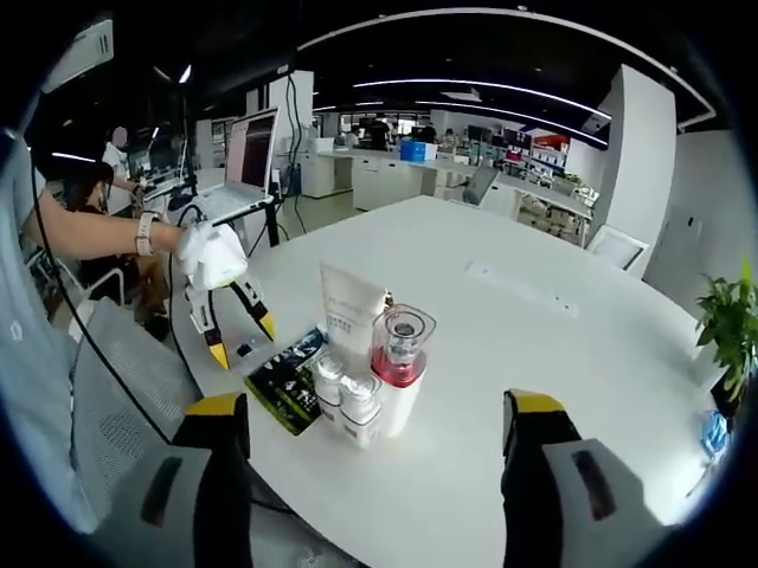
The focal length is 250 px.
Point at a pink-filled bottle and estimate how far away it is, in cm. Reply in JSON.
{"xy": [404, 330], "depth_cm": 16.8}
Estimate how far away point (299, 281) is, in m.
0.492
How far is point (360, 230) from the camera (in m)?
0.730
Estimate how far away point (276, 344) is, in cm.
34.7
